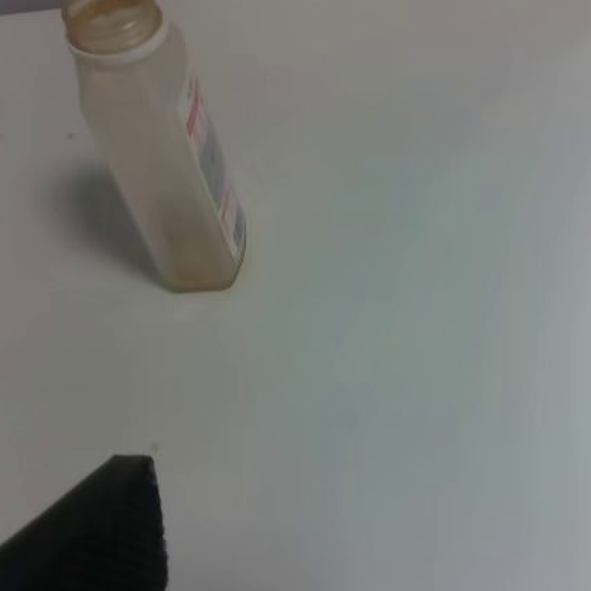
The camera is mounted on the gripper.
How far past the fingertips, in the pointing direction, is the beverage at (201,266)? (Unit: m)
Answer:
approx. 0.280 meters
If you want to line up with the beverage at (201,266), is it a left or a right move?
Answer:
left
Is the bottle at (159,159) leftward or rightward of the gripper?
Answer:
left
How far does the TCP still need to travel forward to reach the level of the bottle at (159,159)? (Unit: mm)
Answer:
approx. 245 millimeters
